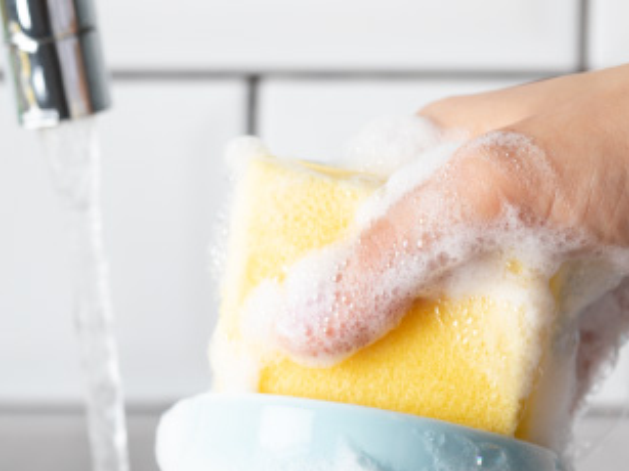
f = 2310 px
[request] depth from camera for the yellow sponge seen at (412, 355)
I need it in inches.
[reply] 21.0 inches
